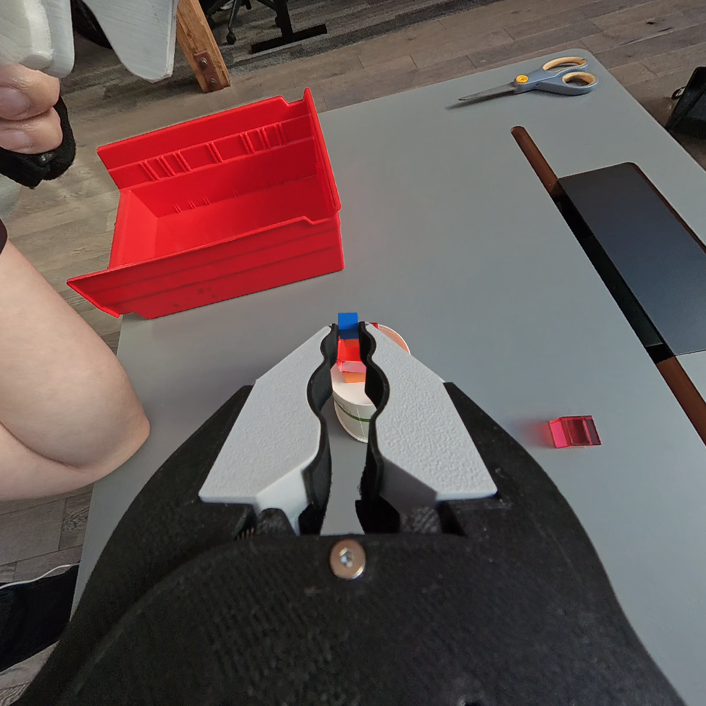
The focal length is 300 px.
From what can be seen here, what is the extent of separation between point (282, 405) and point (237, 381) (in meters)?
0.27

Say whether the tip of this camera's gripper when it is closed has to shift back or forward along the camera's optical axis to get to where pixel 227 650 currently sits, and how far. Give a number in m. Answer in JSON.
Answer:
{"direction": "back", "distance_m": 0.112}

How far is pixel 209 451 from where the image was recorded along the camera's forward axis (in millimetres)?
73

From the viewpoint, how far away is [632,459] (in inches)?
10.15

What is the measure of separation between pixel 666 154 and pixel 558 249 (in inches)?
8.30

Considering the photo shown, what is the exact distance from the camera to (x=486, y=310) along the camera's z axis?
13.02 inches

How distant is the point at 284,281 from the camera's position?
1.210ft

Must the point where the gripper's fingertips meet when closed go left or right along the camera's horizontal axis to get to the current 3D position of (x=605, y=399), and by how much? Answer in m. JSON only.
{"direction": "right", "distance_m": 0.240}

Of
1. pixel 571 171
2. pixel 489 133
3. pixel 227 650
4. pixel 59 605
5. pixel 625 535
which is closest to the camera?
pixel 227 650

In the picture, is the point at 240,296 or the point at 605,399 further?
the point at 240,296

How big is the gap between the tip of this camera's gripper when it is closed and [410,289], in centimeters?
22.2

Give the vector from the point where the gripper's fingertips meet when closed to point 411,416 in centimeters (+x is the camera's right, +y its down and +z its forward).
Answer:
(1.8, 3.1, -7.0)

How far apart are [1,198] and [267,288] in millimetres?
2705

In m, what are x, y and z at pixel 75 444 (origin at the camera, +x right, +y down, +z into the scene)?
(-0.224, 0.074, 0.240)

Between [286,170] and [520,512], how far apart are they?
499 millimetres

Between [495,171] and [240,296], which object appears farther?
[495,171]

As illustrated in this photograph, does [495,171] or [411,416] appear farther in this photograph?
[495,171]

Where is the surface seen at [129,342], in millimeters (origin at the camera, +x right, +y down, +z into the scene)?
(-284, -13, 377)

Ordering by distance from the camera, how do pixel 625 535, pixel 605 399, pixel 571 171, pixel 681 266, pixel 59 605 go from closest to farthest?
pixel 625 535, pixel 605 399, pixel 681 266, pixel 571 171, pixel 59 605

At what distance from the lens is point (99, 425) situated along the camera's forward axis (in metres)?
0.24

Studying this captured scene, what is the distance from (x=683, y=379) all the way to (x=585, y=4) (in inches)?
116.41

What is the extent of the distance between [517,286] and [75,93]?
358.4 cm

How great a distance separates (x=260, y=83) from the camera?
1987 millimetres

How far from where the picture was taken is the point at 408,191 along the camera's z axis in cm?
41.5

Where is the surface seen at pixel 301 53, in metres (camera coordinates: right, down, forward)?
(-0.359, -2.094, 2.073)

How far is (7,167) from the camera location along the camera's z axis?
147 millimetres

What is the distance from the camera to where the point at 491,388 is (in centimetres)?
29.7
